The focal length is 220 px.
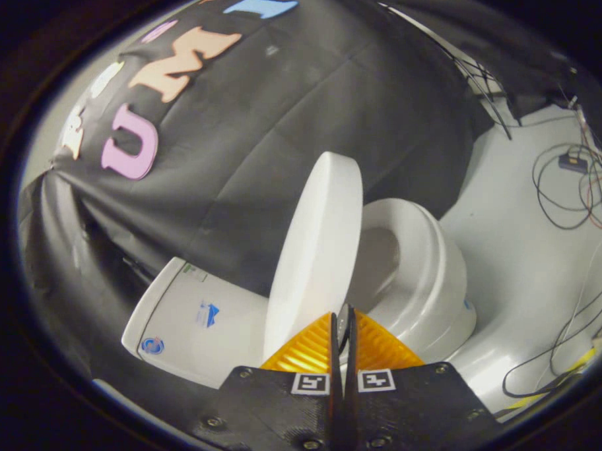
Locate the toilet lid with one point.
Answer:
(316, 251)

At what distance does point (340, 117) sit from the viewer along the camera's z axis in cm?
54.7

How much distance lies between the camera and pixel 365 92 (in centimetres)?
50.2

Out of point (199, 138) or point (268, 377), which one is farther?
point (199, 138)

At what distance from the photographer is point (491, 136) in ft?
1.90

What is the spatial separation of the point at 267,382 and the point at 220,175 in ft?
2.27

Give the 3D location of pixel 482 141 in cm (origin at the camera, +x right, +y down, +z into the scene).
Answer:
(75.1, -43.8, 61.5)

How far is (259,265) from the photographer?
2.698 feet

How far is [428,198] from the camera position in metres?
0.65

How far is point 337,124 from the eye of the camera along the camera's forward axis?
560 mm

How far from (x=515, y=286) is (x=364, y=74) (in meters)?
0.76

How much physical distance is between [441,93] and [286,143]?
569 mm

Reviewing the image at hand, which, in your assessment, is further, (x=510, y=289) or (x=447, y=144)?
(x=447, y=144)

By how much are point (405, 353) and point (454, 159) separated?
0.78 metres

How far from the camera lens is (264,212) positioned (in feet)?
2.34

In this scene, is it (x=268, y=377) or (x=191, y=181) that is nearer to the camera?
(x=268, y=377)

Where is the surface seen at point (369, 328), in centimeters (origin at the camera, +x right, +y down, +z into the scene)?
(3.7, 6.9, 10.7)

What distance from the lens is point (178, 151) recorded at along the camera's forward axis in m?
0.62
